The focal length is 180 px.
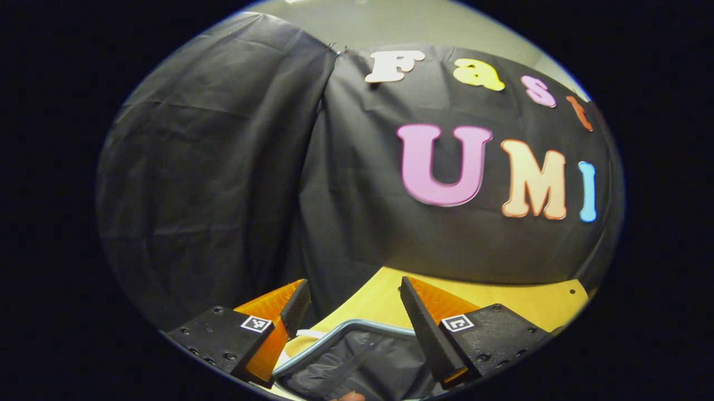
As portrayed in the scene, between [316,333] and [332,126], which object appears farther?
[332,126]

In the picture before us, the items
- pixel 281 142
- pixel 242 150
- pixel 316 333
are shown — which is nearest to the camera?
pixel 316 333

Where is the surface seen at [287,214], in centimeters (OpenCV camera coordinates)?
(-29.0, 4.8, 69.9)

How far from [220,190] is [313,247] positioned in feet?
1.607

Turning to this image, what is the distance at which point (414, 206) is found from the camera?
616mm

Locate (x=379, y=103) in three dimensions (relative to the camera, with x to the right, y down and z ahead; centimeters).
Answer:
(8.7, -46.6, 61.8)

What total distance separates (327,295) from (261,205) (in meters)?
0.606

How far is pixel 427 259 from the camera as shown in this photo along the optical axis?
24.48 inches

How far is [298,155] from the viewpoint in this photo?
2.272ft

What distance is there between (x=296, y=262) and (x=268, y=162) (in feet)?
1.698

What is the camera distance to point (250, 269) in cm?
55.0

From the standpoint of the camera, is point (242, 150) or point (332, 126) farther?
point (332, 126)

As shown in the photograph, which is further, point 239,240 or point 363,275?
point 363,275

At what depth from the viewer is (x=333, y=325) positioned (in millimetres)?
340

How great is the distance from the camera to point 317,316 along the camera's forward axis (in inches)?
32.49

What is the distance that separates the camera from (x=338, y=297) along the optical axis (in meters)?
0.790

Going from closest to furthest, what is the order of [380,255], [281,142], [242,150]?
[242,150]
[281,142]
[380,255]

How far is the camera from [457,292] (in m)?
0.477

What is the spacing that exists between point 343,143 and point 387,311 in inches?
28.01

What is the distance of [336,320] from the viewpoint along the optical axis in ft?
1.184

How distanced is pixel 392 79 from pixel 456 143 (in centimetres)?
43.2

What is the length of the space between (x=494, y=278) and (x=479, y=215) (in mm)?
307

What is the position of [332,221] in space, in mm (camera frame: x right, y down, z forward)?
(-108, 84, 766)
